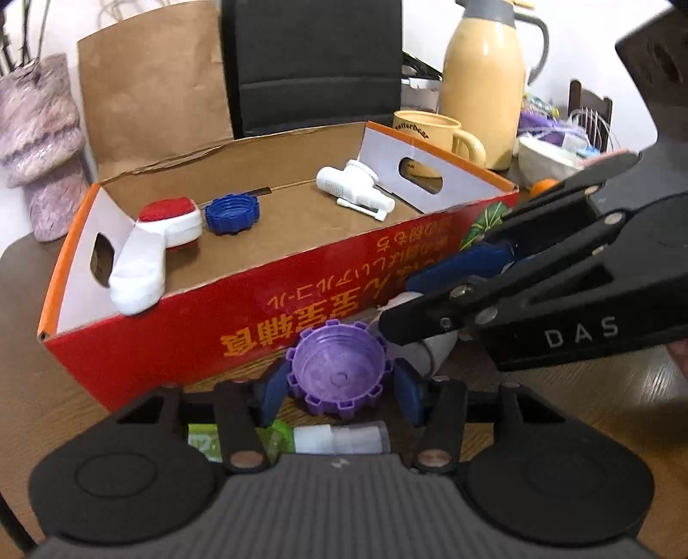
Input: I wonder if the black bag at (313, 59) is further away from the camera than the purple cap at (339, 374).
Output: yep
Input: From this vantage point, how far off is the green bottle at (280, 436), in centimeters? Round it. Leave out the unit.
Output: 13
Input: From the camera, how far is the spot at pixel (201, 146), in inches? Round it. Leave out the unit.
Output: 15
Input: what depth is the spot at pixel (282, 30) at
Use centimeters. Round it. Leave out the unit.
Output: 31
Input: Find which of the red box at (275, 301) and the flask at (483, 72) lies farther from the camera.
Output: flask
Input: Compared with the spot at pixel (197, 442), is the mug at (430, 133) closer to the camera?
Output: nope
